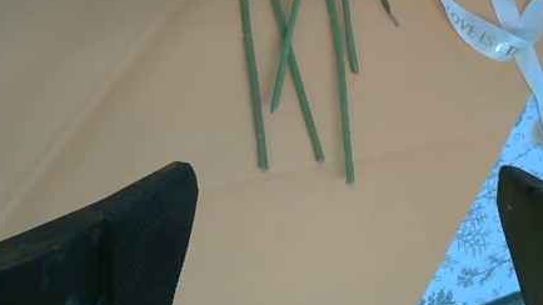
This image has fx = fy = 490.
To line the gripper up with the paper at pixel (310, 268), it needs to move 2 centimetres left.
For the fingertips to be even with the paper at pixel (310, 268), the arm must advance 6 centimetres.
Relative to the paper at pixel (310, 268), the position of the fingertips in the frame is higher.
